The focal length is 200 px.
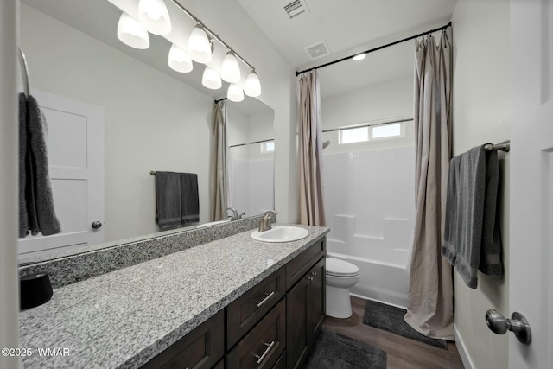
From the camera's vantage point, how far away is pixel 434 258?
164 centimetres

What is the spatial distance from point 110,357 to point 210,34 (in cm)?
158

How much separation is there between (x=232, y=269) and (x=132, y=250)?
47 cm

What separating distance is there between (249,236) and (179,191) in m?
0.59

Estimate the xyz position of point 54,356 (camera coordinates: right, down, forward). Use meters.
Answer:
(-0.47, 0.37, 0.43)

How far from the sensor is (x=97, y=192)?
2.75 feet

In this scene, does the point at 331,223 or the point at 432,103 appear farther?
the point at 331,223

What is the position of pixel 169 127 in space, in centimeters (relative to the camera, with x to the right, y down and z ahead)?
(-59, -31, 111)

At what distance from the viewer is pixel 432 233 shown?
165 cm

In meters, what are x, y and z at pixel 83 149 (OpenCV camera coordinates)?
(-0.76, -0.14, 0.79)

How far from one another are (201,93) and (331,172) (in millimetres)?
2171

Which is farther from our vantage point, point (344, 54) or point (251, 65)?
point (344, 54)

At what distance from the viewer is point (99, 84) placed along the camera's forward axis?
83 centimetres

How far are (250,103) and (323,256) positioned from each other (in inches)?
56.5

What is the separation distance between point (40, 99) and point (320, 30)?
1.91 m

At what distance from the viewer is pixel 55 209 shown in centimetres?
72

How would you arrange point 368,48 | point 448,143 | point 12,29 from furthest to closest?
1. point 368,48
2. point 448,143
3. point 12,29

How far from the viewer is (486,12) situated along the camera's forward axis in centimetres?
105

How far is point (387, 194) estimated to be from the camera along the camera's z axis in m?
2.62

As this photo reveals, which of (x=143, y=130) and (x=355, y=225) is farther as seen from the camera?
(x=355, y=225)

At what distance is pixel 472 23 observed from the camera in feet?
4.03

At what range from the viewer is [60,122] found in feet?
2.42

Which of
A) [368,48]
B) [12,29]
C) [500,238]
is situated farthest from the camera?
[368,48]
